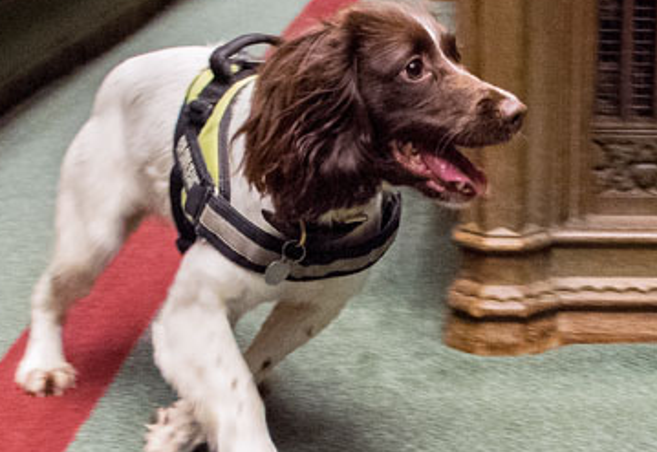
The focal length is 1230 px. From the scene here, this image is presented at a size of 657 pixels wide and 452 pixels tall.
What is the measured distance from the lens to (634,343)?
1.96 m

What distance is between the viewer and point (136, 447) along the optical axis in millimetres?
1687

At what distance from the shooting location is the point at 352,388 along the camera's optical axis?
1849 mm

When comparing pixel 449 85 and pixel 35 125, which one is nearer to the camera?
pixel 449 85

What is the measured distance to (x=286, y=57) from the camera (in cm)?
138

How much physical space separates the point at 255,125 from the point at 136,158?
14.8 inches

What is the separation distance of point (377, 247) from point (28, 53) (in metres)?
2.33

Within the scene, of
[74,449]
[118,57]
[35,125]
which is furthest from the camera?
[118,57]

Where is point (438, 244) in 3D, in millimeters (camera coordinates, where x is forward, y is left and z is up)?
(2452, -217, -36)

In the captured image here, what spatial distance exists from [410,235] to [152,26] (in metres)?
2.36

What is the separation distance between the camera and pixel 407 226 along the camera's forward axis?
2.57 meters

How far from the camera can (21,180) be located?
2856mm

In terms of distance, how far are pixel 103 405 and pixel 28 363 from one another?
15 centimetres

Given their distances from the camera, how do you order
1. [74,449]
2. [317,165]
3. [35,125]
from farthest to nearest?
[35,125] > [74,449] > [317,165]

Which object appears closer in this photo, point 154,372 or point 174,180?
point 174,180

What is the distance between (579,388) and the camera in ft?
5.97

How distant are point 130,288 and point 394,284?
1.62 feet

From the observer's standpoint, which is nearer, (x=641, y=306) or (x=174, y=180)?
(x=174, y=180)

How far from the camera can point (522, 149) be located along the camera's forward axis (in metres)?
1.88

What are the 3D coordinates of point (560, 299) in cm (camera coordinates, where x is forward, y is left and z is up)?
(194, -36, -11)

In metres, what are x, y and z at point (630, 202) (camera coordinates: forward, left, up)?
(1.96, -0.47, 0.04)

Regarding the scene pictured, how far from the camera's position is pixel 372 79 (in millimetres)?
1365

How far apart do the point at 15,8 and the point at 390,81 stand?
235 cm
